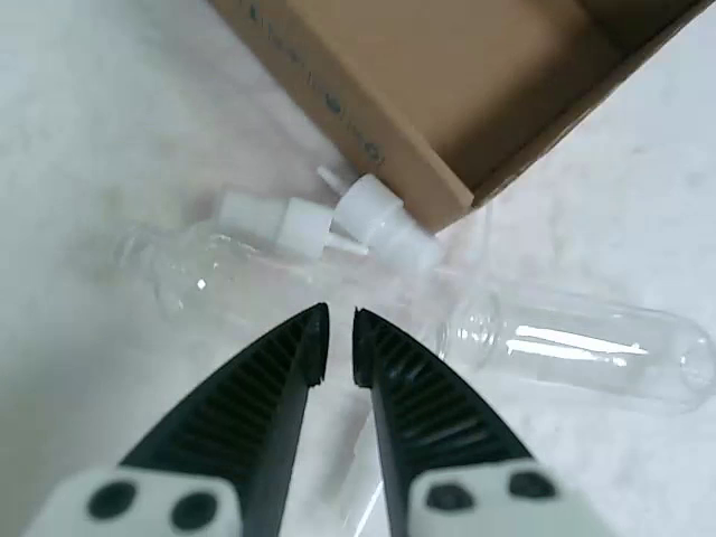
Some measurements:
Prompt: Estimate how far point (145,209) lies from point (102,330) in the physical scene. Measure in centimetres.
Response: 5.0cm.

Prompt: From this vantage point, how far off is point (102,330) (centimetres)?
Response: 18.9cm.

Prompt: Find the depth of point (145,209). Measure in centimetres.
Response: 20.2cm.

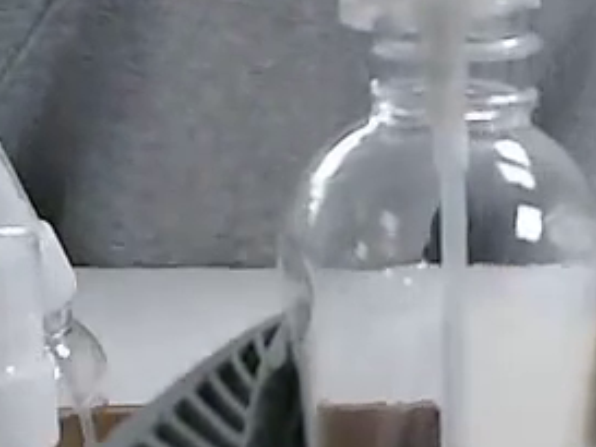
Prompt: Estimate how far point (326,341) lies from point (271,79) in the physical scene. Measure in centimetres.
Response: 40.6cm.

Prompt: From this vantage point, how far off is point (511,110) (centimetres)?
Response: 11.0cm.

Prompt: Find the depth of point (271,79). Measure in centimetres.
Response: 51.3cm.

